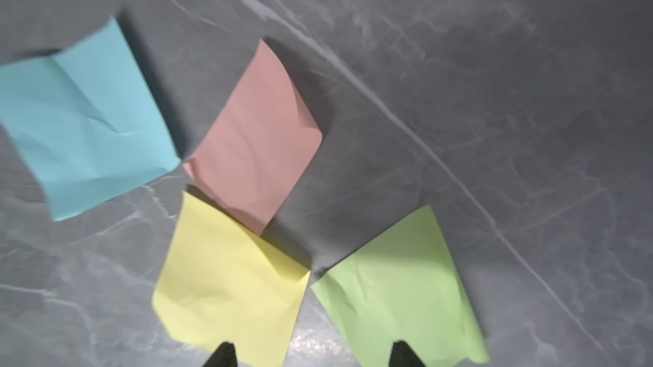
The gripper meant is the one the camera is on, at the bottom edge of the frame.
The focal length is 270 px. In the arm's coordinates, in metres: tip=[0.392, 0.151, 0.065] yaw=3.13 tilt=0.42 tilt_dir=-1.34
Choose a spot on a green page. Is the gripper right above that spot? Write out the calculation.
Green page: at (391, 294)
Spot straight below the gripper: (315, 300)
Error right in the picture ≈ 0.039 m
Error up in the picture ≈ 0.004 m
Picture right, in the arm's axes = (cos(yaw), sin(yaw)) = (cos(3.13), sin(3.13)) = (-1.000, 0.012)
Picture up, in the arm's axes = (-sin(yaw), cos(yaw)) = (-0.012, -1.000)
Move = error right × picture right + error up × picture up = 0.039 × (-1.000, 0.012) + 0.004 × (-0.012, -1.000) = (-0.039, -0.004) m
Target = tip + move = (0.392, 0.151) + (-0.039, -0.004) = (0.353, 0.147) m
Length of the move = √((-0.039)² + (-0.004)²) = 0.039 m
Lined up (within 0.02 m)? 0.039 ≥ 0.02, so no
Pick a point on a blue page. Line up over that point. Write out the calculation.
Blue page: at (72, 104)
Spot straight below the gripper: (315, 300)
Error right in the picture ≈ -0.132 m
Error up in the picture ≈ 0.096 m
Picture right, in the arm's axes = (cos(yaw), sin(yaw)) = (cos(3.13), sin(3.13)) = (-1.000, 0.012)
Picture up, in the arm's axes = (-sin(yaw), cos(yaw)) = (-0.012, -1.000)
Move = error right × picture right + error up × picture up = -0.132 × (-1.000, 0.012) + 0.096 × (-0.012, -1.000) = (0.131, -0.098) m
Target = tip + move = (0.392, 0.151) + (0.131, -0.098) = (0.523, 0.053) m
Length of the move = √(0.131² + (-0.098)²) = 0.164 m
Lined up to begin with (within 0.02 m)? 0.164 ≥ 0.02, so no
